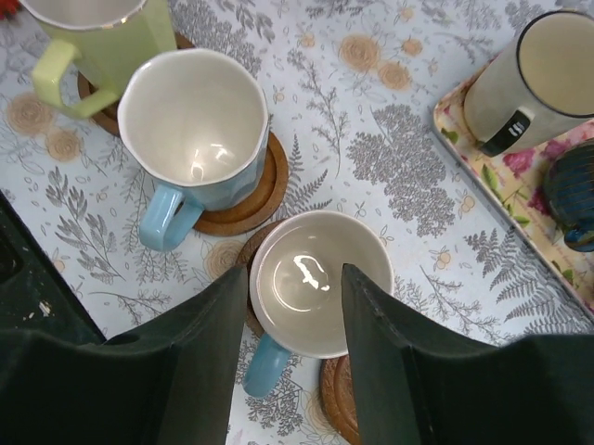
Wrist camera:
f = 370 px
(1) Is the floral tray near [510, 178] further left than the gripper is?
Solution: nope
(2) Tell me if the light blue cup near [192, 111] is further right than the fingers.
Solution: nope
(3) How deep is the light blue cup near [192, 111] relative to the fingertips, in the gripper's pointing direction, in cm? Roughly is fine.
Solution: 15 centimetres
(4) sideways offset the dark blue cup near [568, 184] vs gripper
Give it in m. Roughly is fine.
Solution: right 0.23 metres
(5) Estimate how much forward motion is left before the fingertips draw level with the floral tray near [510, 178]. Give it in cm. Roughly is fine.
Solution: 18 centimetres
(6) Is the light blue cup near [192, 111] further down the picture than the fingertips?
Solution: nope
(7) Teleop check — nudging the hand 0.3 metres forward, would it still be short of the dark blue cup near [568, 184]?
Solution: nope
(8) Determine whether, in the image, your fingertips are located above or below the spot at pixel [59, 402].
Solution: above
